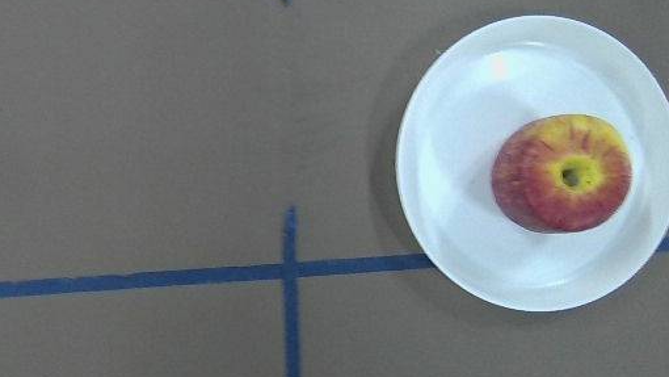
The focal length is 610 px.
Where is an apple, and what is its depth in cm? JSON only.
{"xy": [563, 170], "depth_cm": 34.0}
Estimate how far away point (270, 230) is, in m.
0.39
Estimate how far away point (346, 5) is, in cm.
39.5
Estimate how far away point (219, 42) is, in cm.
38.7
